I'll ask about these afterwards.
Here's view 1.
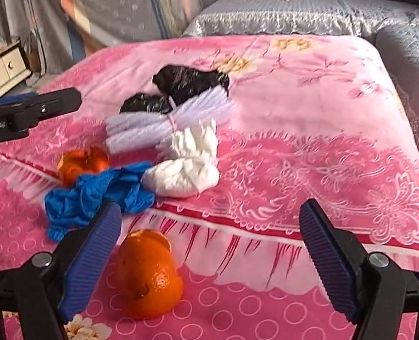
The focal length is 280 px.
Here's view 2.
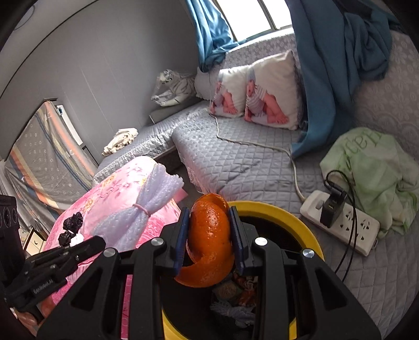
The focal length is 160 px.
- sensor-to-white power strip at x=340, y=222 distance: 0.23 metres
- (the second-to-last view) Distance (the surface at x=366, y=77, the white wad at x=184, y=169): 0.31 metres
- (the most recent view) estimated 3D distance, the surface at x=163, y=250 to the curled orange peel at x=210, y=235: 0.03 metres
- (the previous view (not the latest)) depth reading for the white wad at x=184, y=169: 0.25 metres
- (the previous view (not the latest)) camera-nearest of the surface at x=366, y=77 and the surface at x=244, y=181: The surface at x=244, y=181
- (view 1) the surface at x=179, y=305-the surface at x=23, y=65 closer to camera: The surface at x=179, y=305
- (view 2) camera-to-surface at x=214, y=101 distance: 1.16 metres
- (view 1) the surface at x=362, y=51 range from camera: 0.44 metres
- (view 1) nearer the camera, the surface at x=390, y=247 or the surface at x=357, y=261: The surface at x=357, y=261
